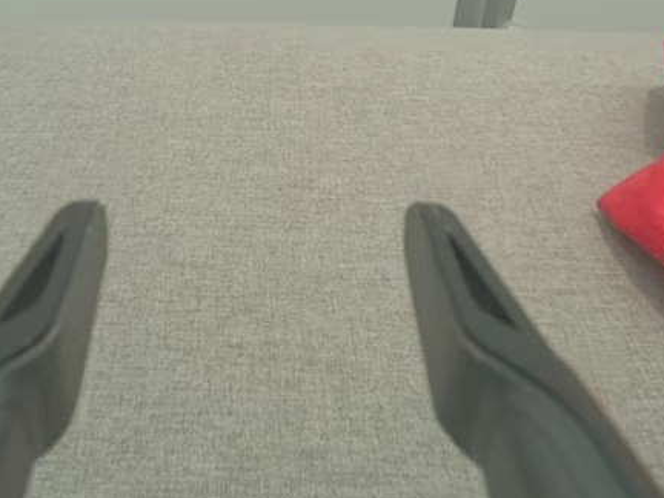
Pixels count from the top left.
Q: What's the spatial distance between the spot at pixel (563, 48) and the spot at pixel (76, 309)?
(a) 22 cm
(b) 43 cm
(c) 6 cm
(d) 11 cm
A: b
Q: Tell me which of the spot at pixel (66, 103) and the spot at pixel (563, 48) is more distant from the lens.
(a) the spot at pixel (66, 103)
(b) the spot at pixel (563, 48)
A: b
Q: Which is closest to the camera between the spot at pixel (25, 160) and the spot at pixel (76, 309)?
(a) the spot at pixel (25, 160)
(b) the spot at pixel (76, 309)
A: b
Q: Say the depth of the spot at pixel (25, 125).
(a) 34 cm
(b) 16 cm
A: a
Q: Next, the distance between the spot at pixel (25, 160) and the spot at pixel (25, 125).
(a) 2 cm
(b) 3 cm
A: b
